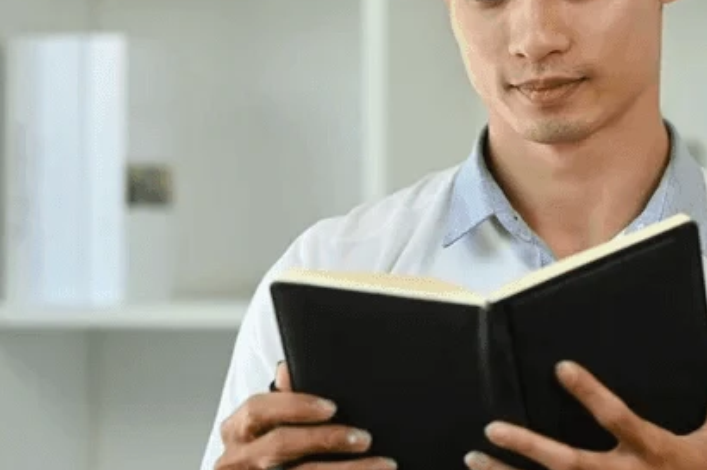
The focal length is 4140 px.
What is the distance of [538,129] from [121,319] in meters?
1.69

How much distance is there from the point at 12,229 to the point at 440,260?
1631 millimetres

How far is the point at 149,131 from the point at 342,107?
40cm

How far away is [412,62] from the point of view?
223 inches

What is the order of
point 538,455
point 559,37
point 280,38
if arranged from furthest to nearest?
point 280,38 > point 559,37 > point 538,455

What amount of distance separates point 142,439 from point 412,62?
95cm

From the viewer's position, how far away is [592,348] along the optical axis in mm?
3097

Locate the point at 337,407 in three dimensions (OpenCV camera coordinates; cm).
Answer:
(-1, 13, 322)

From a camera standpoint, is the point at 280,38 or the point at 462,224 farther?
the point at 280,38

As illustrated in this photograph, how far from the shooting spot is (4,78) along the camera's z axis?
18.9 ft

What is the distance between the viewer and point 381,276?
10.3 feet

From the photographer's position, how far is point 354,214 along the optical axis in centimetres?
433

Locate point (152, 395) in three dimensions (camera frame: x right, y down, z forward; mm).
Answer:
(-306, 244, 6313)

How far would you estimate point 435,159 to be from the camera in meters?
5.71

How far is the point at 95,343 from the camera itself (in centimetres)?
634

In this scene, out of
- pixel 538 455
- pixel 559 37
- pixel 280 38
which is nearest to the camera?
pixel 538 455

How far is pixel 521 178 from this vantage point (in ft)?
13.7

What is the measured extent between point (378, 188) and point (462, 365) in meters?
2.31

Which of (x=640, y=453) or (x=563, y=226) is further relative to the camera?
(x=563, y=226)

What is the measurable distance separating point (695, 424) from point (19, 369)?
2.71 m

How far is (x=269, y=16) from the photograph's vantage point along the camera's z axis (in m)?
6.27

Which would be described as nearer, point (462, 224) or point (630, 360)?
point (630, 360)

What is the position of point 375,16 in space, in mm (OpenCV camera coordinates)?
(29, -291, 5505)
